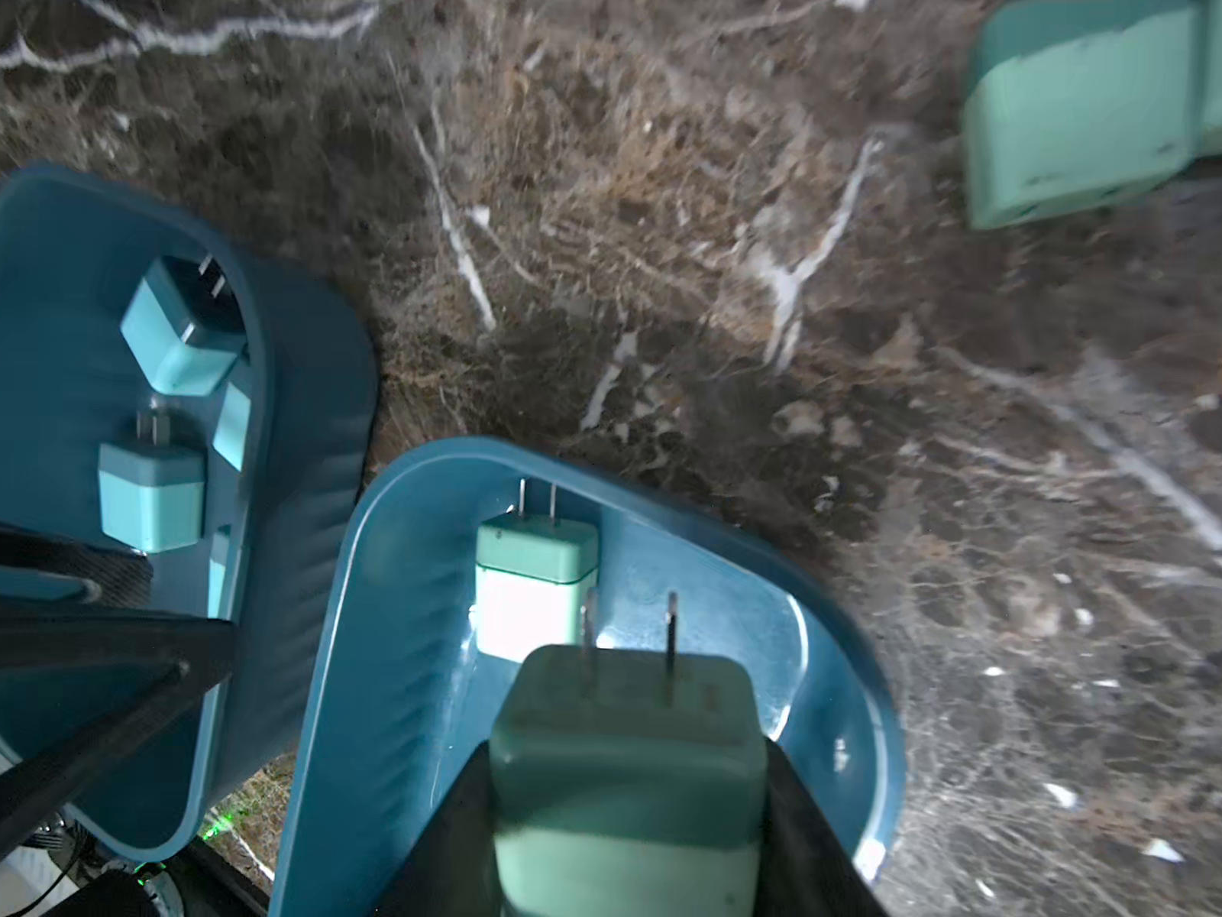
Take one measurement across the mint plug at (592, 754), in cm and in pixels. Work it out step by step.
Actual span ~ 3.9 cm
Edges: (489, 754), (767, 754)
Span in the image = 767 - 489 = 278 px
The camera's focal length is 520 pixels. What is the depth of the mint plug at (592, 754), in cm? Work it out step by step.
Distance from the camera = focal length * actual span / span in the image = 520 * 3.9 / 278 = 7.3 cm
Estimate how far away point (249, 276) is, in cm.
16.6
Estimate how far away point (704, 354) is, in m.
0.184
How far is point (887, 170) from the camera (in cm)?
16.1
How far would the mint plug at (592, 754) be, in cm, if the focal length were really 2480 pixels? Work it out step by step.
Distance from the camera = focal length * actual span / span in the image = 2480 * 3.9 / 278 = 34.8 cm
